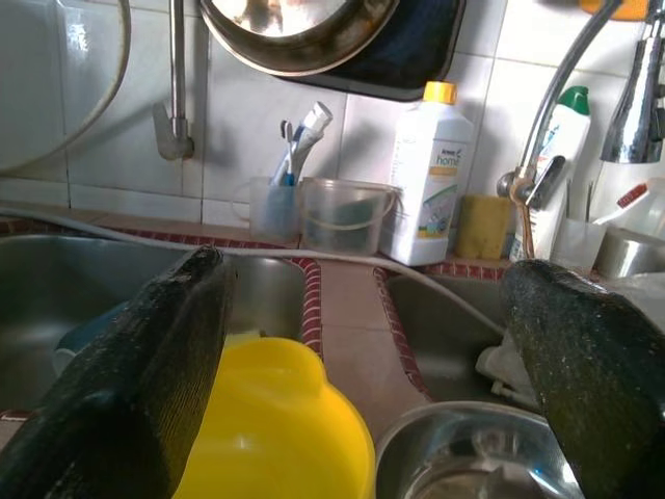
- From this vantage point, how far off is the spot at pixel column 131, row 208?
Options: 60 centimeters | 117 centimeters
- 60 centimeters
- Depth-wise, the spot at pixel column 576, row 282 or the spot at pixel column 481, row 40: which comes first?
Options: the spot at pixel column 481, row 40 | the spot at pixel column 576, row 282
- the spot at pixel column 576, row 282
- Calculate the distance from the spot at pixel column 24, row 239 to the spot at pixel column 576, row 282.
Options: 60 centimeters | 40 centimeters | 130 centimeters | 88 centimeters
- 60 centimeters
